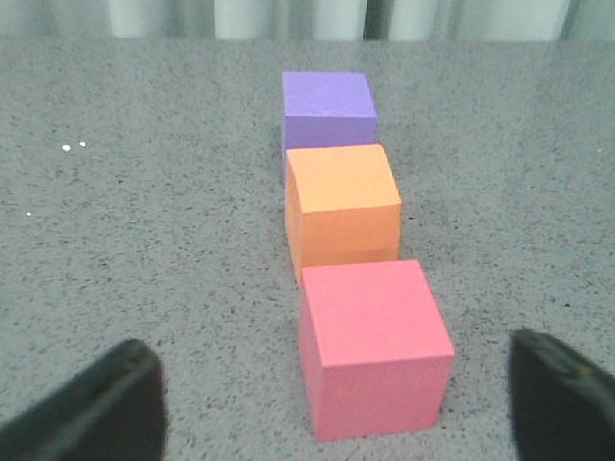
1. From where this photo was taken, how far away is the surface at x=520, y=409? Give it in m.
0.103 m
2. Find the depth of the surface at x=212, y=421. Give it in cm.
31.5 cm
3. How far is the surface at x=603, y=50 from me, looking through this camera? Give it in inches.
25.4 in
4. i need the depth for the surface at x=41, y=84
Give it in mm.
548 mm
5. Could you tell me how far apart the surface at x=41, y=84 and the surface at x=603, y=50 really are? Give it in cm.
53.6 cm
